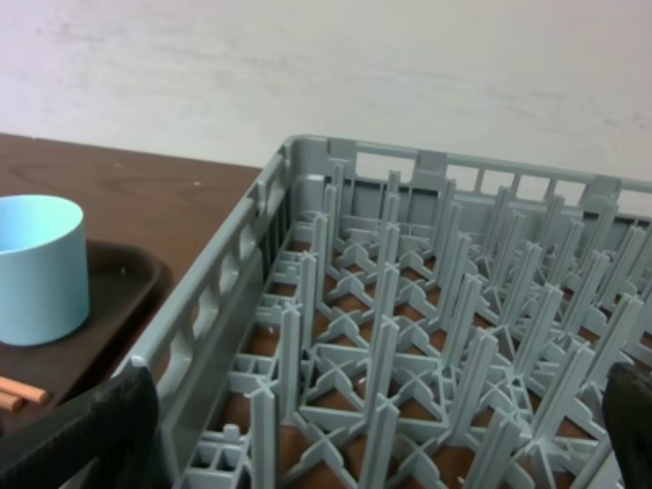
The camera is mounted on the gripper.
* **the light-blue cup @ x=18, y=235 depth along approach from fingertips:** 20.4 cm
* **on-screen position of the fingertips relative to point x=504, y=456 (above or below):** above
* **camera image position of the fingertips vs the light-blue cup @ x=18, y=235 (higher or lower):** lower
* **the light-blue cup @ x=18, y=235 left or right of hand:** left
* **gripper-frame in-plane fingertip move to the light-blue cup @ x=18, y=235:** 25.3 cm left, 5.1 cm down
